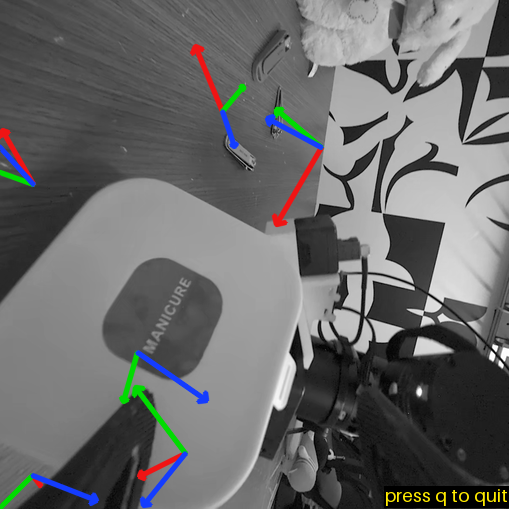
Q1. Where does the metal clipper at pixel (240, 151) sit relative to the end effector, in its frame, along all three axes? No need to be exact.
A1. 0.01 m to the left, 0.04 m up and 0.23 m forward

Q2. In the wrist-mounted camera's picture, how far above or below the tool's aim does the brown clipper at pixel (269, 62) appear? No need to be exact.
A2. 0.11 m up

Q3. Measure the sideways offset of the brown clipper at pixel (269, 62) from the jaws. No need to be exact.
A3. 0.02 m to the right

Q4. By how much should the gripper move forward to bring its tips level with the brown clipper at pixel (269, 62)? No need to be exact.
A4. 0.29 m

